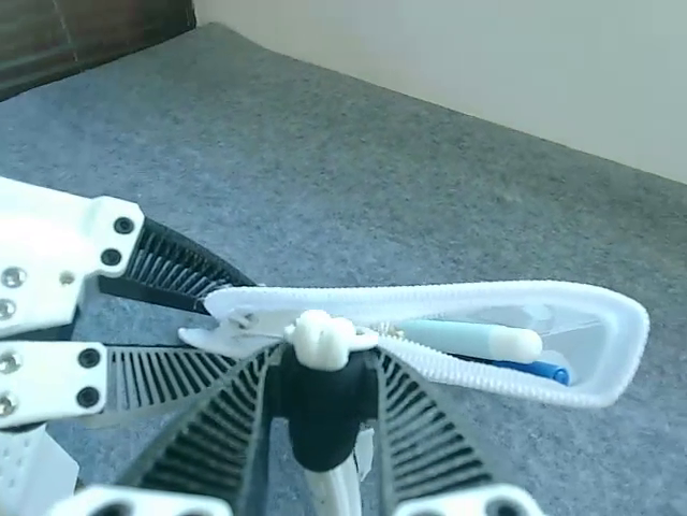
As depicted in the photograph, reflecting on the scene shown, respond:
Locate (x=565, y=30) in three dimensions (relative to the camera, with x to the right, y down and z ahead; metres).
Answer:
(0.196, -0.214, 0.456)

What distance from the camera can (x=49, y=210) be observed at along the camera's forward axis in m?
0.134

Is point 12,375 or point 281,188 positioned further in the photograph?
point 281,188

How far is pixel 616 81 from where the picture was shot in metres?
0.453

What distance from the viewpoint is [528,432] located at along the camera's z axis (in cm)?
28.3

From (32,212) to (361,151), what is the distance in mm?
400

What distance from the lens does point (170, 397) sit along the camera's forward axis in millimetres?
143

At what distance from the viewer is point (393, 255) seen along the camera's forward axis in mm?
391

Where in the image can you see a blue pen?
(531,371)

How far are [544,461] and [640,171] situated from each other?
0.334m

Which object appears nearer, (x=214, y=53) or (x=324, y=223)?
(x=324, y=223)

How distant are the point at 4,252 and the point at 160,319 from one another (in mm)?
233

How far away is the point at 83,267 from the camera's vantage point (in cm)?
13.6

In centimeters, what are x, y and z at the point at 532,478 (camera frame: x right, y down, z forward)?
(9.6, 11.9, 26.4)

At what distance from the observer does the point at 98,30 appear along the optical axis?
687 mm

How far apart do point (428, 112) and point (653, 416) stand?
0.394 meters

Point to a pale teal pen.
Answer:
(473, 339)

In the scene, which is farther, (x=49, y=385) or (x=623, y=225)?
(x=623, y=225)

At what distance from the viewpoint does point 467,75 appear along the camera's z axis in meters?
0.542
